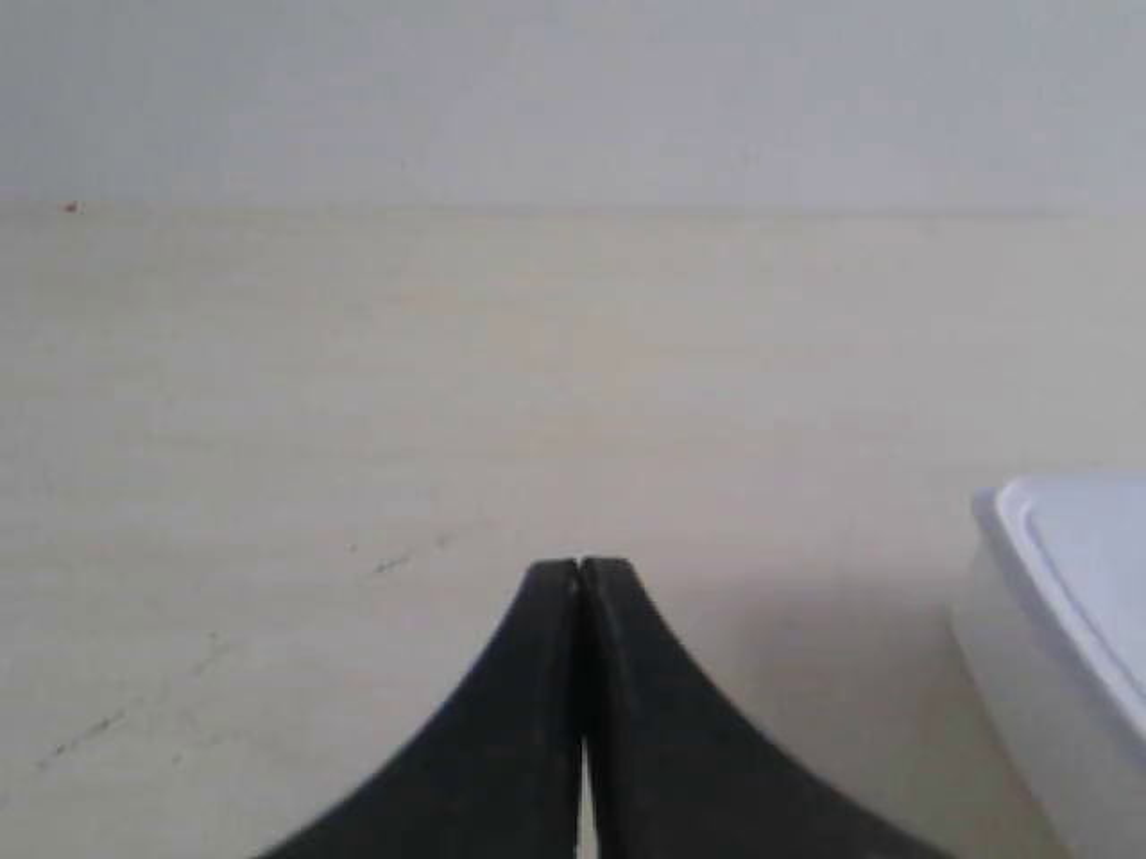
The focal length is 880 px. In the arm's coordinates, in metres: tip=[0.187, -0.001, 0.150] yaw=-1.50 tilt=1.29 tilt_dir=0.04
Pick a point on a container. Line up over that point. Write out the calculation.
Container: at (1075, 645)
Going straight down, the gripper lands: below the picture
Gap right in the picture ≈ 0.168 m
Gap up in the picture ≈ 0.095 m
Picture right, in the arm's axes = (cos(yaw), sin(yaw)) = (cos(-1.50), sin(-1.50)) = (0.071, -0.997)
Picture up, in the arm's axes = (-sin(yaw), cos(yaw)) = (0.997, 0.071)
Move = gap right × picture right + gap up × picture up = 0.168 × (0.071, -0.997) + 0.095 × (0.997, 0.071) = (0.107, -0.161) m
Goal = tip + move = (0.187, -0.001) + (0.107, -0.161) = (0.294, -0.162) m
Distance to move = √(0.107² + (-0.161)²) = 0.193 m
Lined up before the move (within 0.02 m)? 0.193 ≥ 0.02, so no
